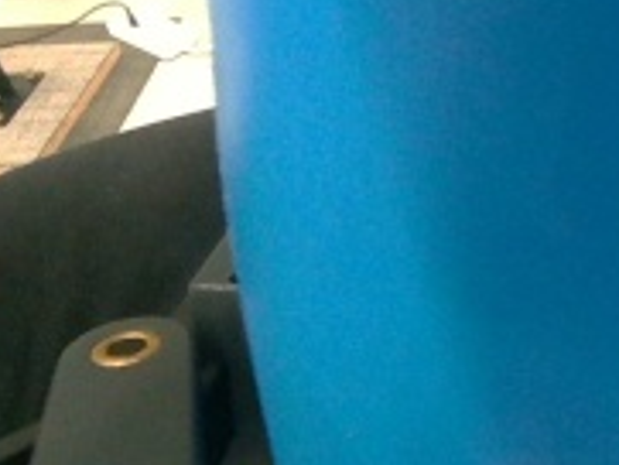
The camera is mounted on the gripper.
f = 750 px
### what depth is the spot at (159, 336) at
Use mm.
85 mm

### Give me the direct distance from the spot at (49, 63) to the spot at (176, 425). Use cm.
185.5 cm

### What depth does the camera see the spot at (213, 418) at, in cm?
8.4 cm

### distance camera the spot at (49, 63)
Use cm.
179.4 cm

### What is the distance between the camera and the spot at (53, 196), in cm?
43.7 cm

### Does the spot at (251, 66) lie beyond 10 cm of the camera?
no

